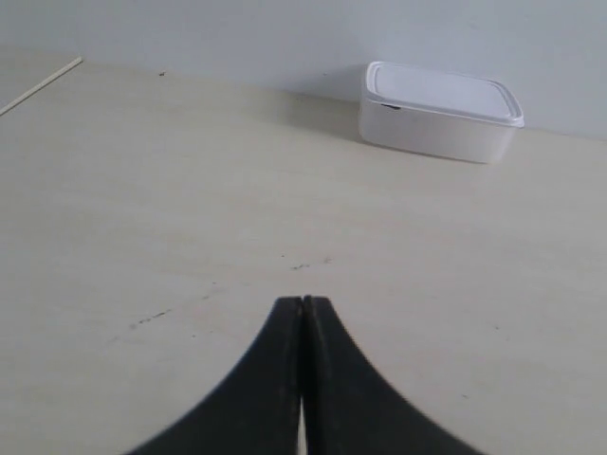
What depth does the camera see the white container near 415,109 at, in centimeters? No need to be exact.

51 centimeters.

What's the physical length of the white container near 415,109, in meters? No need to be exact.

0.18 meters.

